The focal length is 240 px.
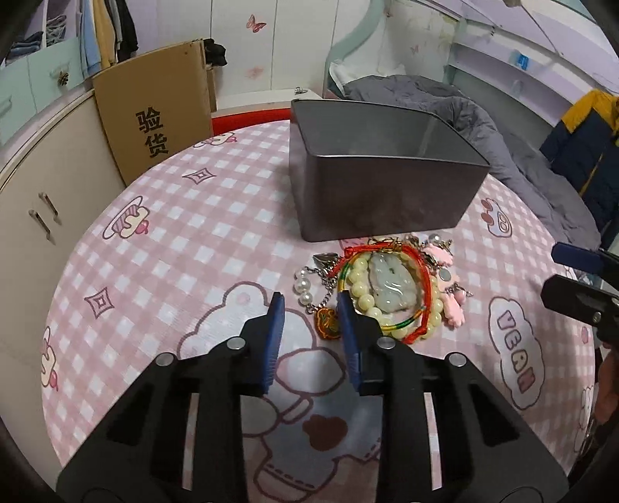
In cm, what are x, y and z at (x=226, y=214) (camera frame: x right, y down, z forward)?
(-6.5, -1.8, 17.3)

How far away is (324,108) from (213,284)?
0.158 meters

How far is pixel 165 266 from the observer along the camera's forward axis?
0.459 ft

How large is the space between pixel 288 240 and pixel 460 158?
16.1 cm

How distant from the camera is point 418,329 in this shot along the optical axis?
0.118m

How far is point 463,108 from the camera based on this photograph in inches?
31.80

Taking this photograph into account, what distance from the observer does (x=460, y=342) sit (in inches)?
4.72

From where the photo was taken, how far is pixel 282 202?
7.37 inches

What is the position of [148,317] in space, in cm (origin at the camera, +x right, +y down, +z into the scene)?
(-10.0, 4.8, 11.6)

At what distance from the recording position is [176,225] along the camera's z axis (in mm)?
163

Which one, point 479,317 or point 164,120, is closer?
point 479,317

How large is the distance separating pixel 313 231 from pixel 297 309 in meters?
0.052

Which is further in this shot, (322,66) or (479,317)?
(322,66)

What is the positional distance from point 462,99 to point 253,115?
1.069m

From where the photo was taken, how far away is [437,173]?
13.2 centimetres

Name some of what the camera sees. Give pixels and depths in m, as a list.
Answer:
- grey metal box [383,194]: 0.140 m
- pink checked tablecloth [194,232]: 0.160 m
- cardboard carton [155,116]: 0.677 m
- orange charm [327,323]: 0.125 m

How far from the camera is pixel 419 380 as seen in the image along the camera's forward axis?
5.6 centimetres

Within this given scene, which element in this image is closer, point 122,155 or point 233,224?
point 233,224
